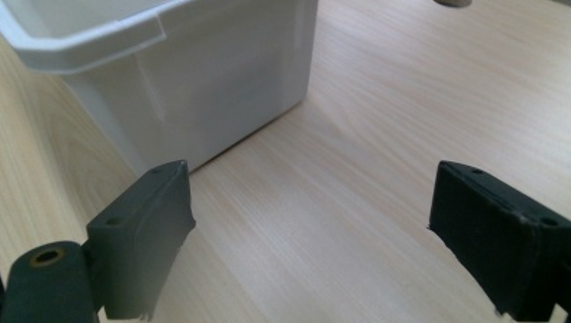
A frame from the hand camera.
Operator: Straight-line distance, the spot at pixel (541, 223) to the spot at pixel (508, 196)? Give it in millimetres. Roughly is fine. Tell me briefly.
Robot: Estimated: 12 millimeters.
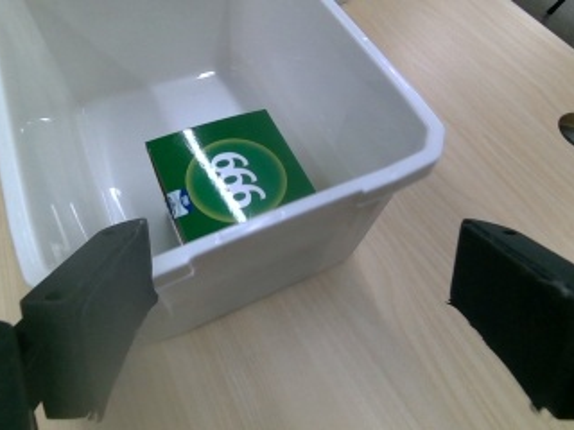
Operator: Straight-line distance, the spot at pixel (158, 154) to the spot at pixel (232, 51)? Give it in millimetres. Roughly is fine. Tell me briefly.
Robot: Estimated: 181 millimeters.
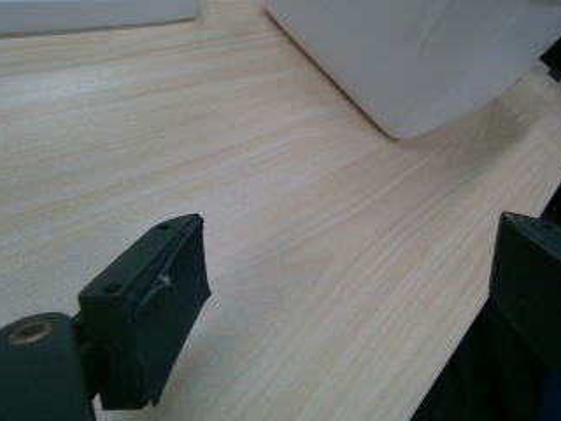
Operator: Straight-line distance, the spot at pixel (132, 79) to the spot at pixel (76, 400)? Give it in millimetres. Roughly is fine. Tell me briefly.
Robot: Estimated: 202 millimeters.
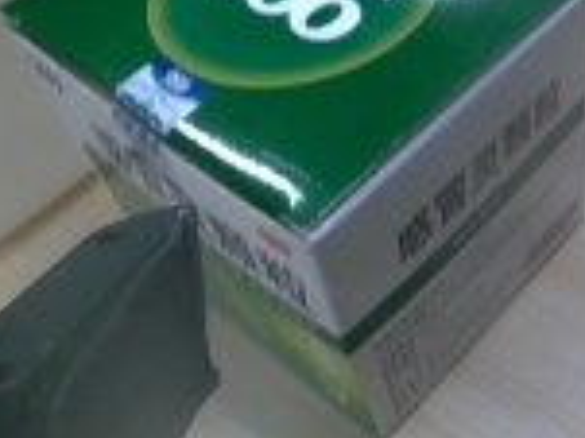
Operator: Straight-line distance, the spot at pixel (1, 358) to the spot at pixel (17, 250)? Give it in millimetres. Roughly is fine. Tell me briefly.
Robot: Estimated: 173 millimeters.
